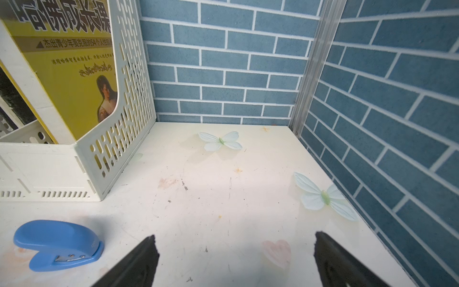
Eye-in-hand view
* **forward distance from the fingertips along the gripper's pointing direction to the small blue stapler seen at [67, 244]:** 3 cm
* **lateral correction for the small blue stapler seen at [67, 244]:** left
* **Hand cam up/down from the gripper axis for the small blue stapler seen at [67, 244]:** down
